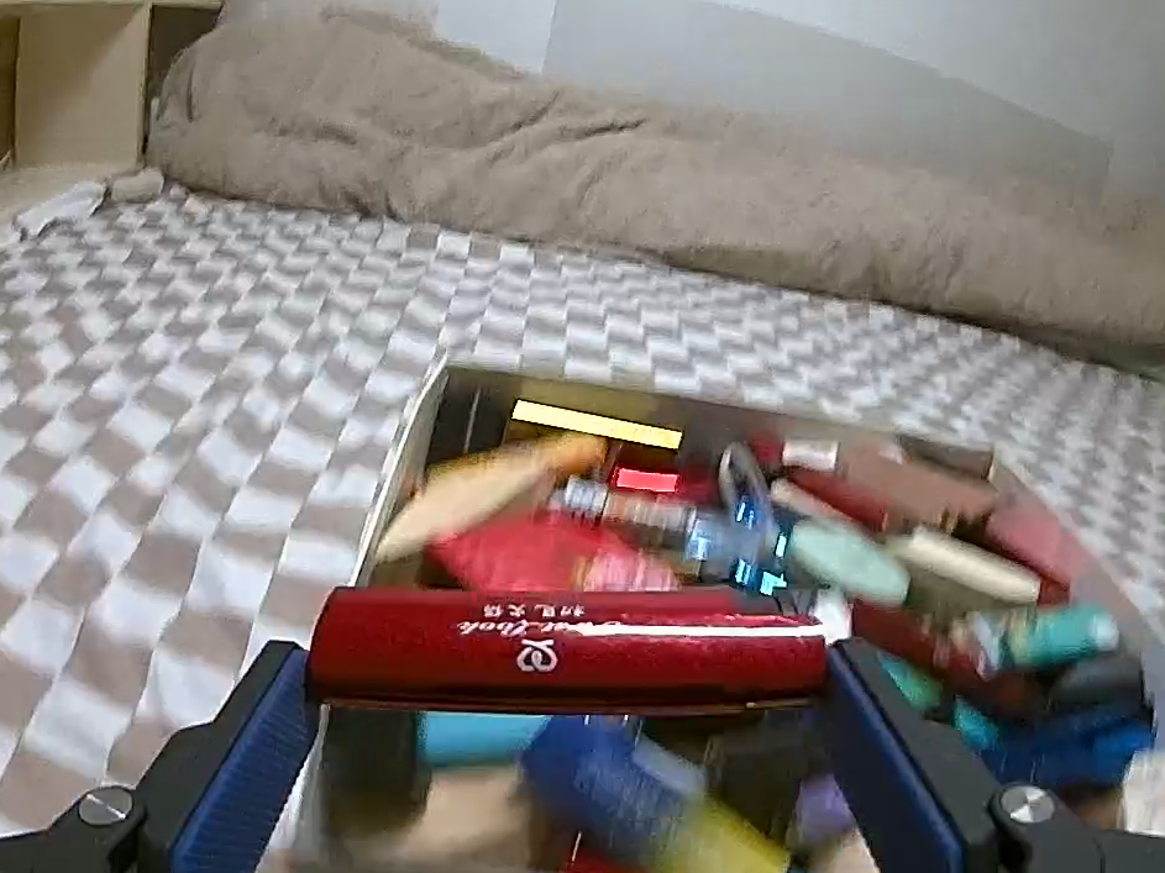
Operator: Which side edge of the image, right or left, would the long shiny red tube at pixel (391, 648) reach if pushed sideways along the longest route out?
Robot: Right.
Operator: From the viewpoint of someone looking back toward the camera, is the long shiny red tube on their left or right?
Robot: Right.
